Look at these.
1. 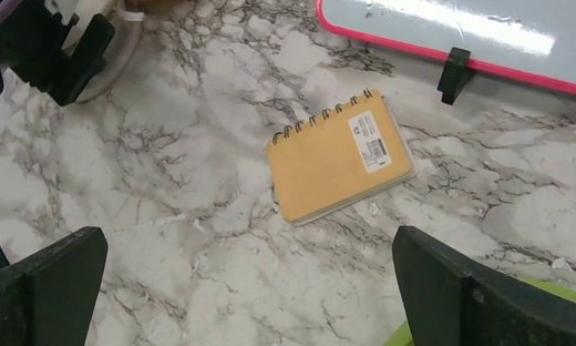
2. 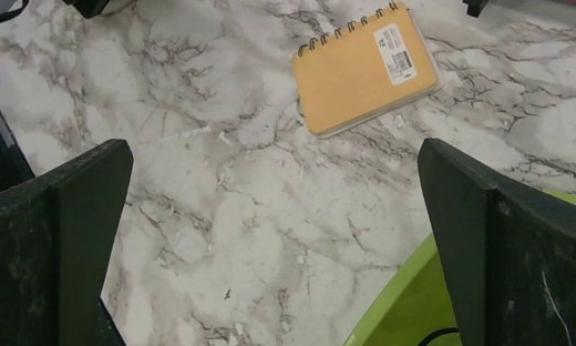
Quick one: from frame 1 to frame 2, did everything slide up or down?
up

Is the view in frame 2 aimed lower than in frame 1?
yes

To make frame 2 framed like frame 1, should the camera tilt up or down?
up

